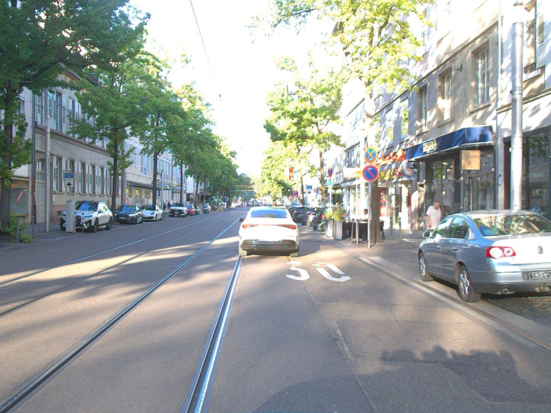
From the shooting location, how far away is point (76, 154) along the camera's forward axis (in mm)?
44781

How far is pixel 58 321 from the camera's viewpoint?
7582 millimetres

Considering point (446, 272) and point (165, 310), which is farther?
point (446, 272)

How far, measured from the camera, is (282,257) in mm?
16393

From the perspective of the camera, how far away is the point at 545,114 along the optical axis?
17006mm

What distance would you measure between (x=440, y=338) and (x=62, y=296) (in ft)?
20.7

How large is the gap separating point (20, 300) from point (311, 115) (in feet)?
104

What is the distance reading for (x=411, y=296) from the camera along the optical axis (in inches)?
385

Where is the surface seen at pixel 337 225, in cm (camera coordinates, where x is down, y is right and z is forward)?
(81, 277, 2552)

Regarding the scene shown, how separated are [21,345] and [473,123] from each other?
717 inches

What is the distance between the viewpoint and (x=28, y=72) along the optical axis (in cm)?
2228

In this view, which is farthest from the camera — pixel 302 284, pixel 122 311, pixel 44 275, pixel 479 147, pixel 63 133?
pixel 63 133

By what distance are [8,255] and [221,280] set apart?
10190mm

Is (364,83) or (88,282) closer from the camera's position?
(88,282)

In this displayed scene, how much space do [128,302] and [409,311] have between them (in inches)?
172

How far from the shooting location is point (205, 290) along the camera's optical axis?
33.1ft

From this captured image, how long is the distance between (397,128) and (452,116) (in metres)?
9.83

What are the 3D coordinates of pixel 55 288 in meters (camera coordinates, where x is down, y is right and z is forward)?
(1.47, -4.12, 10.52)

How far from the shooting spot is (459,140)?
21.7 metres

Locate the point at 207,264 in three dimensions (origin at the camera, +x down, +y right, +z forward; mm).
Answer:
(1430, -1740, 14589)

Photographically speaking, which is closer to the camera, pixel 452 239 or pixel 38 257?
pixel 452 239

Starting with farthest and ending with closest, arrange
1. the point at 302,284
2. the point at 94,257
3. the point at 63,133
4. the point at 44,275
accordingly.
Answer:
the point at 63,133 → the point at 94,257 → the point at 44,275 → the point at 302,284

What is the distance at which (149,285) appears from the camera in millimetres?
10902
